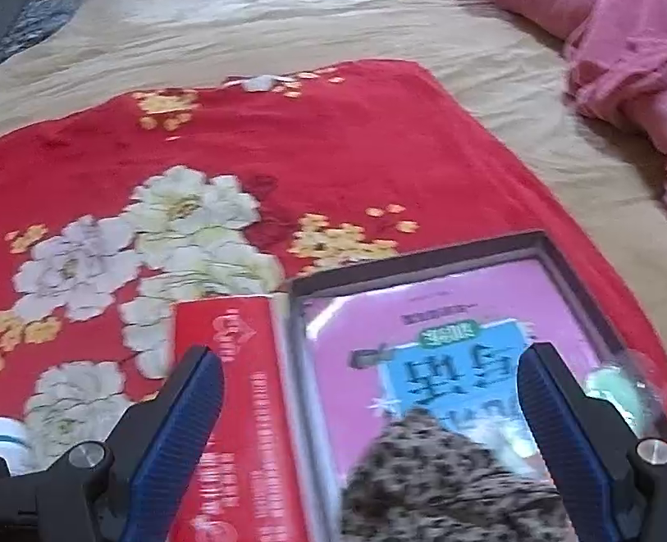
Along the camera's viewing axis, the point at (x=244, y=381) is 27.5cm out.
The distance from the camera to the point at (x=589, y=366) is 33.7cm.
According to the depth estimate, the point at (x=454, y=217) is 47.6cm from the camera.
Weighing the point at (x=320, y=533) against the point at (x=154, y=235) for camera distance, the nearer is the point at (x=320, y=533).
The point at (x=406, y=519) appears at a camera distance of 20.6cm.
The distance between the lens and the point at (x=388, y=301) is 40.2cm.
